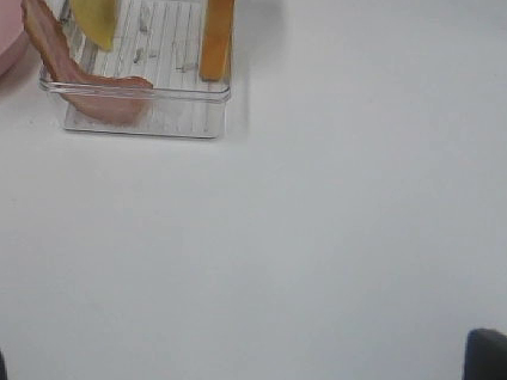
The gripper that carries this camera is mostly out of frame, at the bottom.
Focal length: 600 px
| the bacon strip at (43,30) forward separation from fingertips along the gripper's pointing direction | 33 cm |
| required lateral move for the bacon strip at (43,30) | left |
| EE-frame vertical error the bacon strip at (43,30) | 5 cm up |
